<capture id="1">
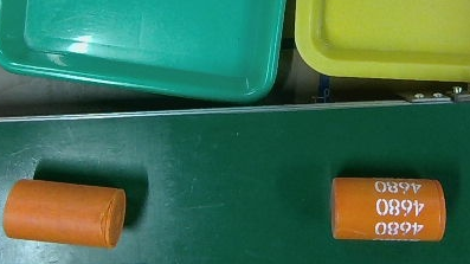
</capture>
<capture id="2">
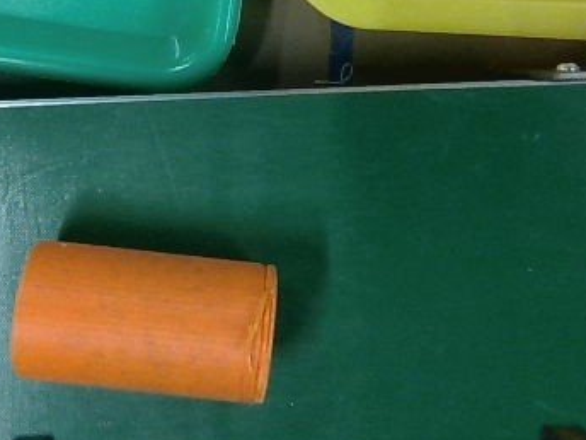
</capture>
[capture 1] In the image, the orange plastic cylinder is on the right.
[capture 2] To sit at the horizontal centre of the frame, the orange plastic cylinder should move right.
